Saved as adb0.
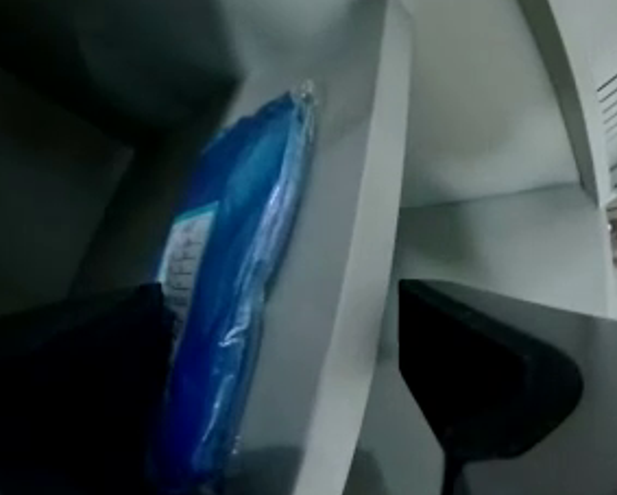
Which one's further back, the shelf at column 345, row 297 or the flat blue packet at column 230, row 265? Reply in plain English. Of the shelf at column 345, row 297 and the flat blue packet at column 230, row 265, the one farther from the camera is the flat blue packet.
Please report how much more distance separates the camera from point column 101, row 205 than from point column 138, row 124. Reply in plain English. The depth of point column 101, row 205 minus the depth of point column 138, row 124 comes out to 0.053 metres.
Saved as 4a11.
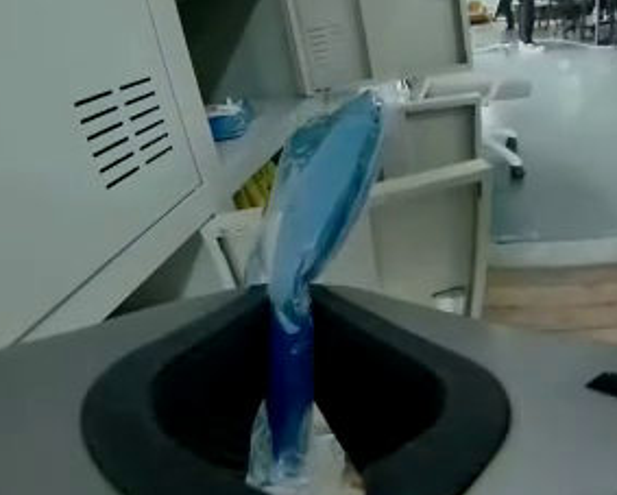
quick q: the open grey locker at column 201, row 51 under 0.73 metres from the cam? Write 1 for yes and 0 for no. 1
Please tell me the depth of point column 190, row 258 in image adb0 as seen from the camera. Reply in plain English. The depth of point column 190, row 258 in image adb0 is 0.105 metres.
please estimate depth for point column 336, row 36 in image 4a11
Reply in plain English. The camera is separated from point column 336, row 36 in image 4a11 by 0.414 metres.
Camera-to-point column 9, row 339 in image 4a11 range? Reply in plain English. The scene depth at point column 9, row 339 in image 4a11 is 0.144 metres.
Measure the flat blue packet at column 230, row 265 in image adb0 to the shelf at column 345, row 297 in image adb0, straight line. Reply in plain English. The shelf at column 345, row 297 in image adb0 lies at a distance from the flat blue packet at column 230, row 265 in image adb0 of about 0.039 metres.
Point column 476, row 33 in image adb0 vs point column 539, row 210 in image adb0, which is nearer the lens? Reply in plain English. Between point column 476, row 33 in image adb0 and point column 539, row 210 in image adb0, the one more in the foreground is point column 476, row 33 in image adb0.
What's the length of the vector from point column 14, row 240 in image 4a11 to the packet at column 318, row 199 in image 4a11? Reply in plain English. The direct distance between point column 14, row 240 in image 4a11 and the packet at column 318, row 199 in image 4a11 works out to 0.159 metres.
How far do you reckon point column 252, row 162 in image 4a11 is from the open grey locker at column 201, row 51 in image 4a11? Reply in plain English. The straight-line distance between point column 252, row 162 in image 4a11 and the open grey locker at column 201, row 51 in image 4a11 is 0.357 metres.
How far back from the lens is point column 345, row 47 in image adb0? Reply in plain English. Point column 345, row 47 in image adb0 lies at roughly 0.116 metres from the camera.
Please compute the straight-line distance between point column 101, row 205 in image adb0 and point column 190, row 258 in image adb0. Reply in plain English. The vector from point column 101, row 205 in image adb0 to point column 190, row 258 in image adb0 has a length of 0.301 metres.
